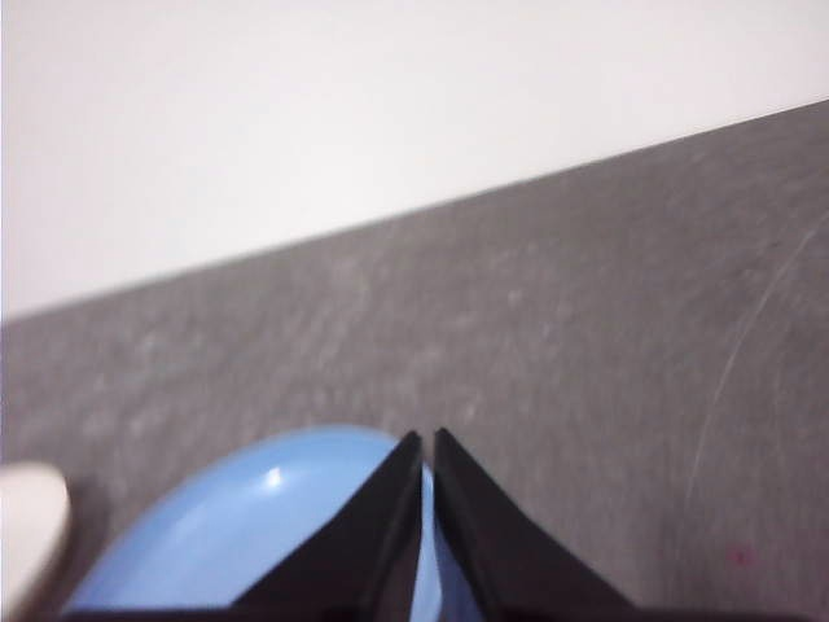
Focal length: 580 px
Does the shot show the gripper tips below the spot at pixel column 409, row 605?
no
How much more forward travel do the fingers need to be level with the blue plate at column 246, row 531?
0.154 m
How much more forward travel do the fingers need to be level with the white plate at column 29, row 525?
0.207 m
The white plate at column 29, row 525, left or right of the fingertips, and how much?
0.264 m to the left
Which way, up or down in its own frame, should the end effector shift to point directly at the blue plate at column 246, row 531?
down
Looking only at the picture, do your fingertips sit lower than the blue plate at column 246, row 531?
no
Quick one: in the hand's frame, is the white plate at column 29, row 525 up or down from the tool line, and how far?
0.203 m down
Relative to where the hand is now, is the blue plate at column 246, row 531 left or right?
left
